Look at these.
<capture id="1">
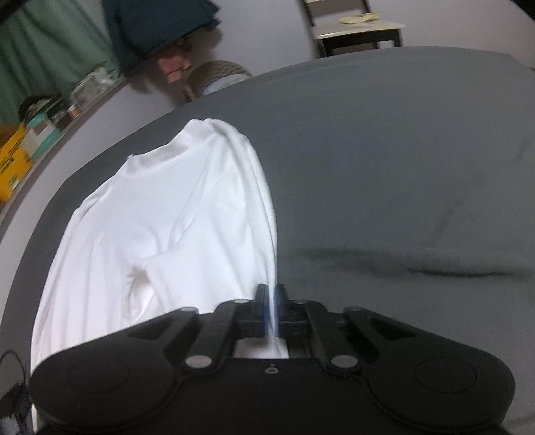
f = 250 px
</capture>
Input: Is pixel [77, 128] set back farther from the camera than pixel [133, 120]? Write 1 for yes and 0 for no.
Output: 0
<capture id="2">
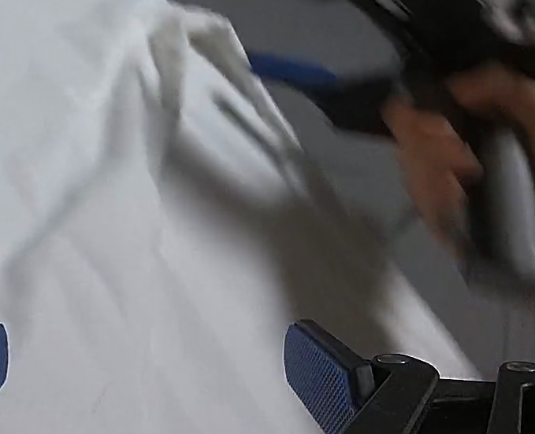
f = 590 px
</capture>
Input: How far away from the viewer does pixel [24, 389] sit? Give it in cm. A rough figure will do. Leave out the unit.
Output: 17
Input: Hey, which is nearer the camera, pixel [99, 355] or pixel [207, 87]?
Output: pixel [99, 355]
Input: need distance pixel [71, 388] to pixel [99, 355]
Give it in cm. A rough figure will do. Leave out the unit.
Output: 2
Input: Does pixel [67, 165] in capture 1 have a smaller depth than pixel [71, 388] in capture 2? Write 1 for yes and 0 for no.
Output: 0
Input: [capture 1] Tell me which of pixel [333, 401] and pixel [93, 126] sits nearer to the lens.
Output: pixel [333, 401]
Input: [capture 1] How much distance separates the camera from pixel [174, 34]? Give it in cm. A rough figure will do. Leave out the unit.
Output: 93
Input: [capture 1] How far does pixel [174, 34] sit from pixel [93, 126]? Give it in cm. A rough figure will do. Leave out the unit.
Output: 64
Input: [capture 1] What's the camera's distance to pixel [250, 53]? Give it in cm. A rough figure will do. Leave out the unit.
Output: 132
